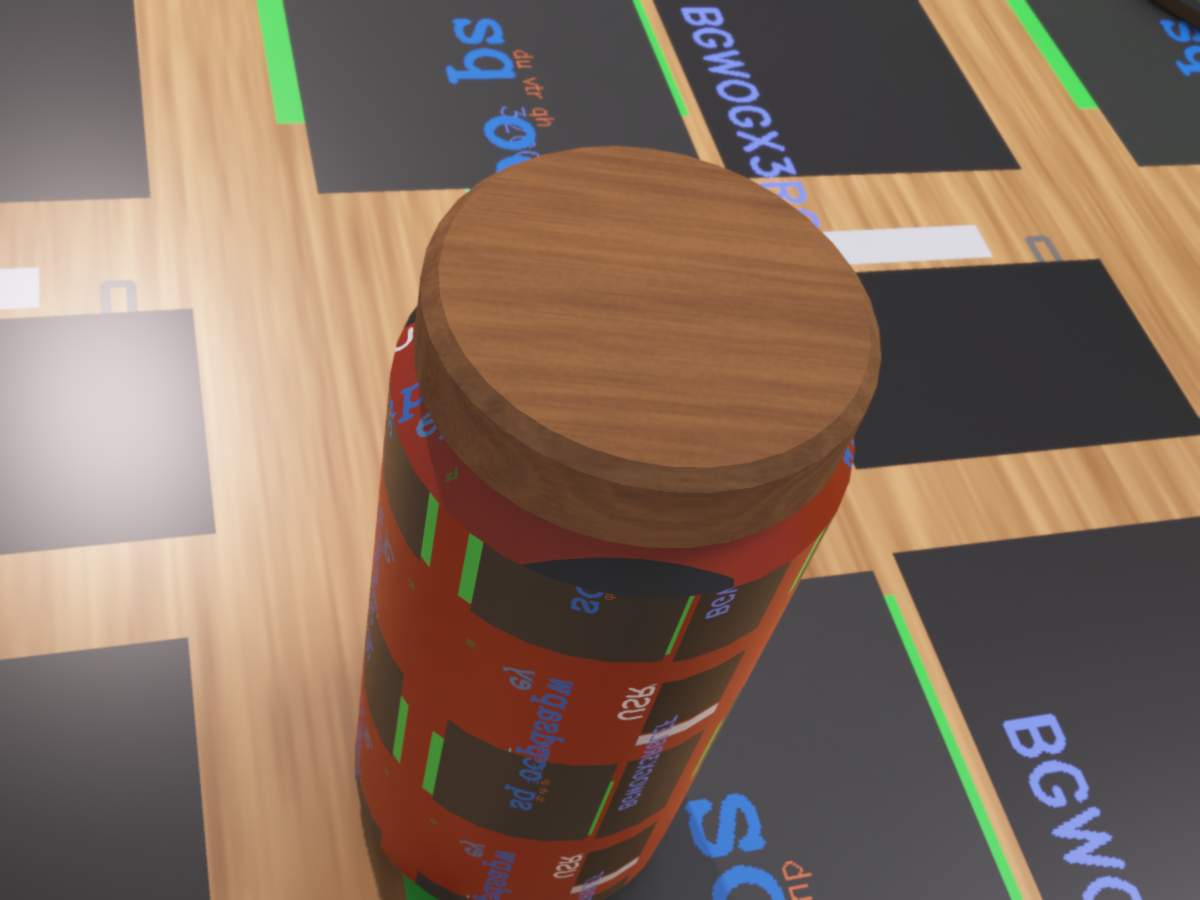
From the camera, how far is the jar at x=593, y=508 in inches? Number only.
6.2

From the camera, how far is the spot at x=516, y=391 in inches? Number only.
6.1

From the camera, how far is the spot at x=508, y=318 in inches? Number only.
6.4

From the camera, how far is the spot at x=723, y=274 in inches? Number only.
6.8

From the camera, how far is the spot at x=470, y=176 in inches? Number only.
15.0

